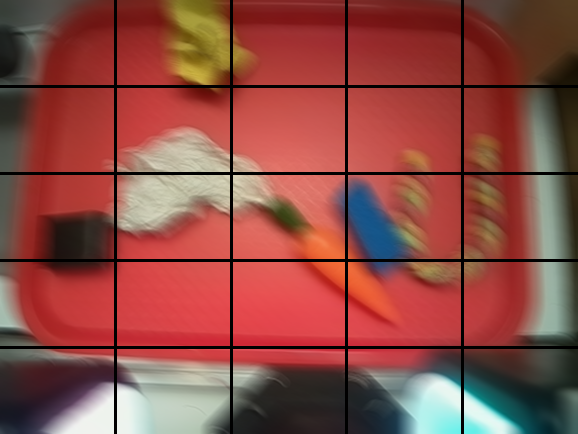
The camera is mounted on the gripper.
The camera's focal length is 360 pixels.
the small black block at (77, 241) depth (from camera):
28.9 cm
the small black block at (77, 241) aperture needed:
5.4 cm
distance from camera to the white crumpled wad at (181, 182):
29.2 cm
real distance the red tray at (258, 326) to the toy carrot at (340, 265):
8.1 cm
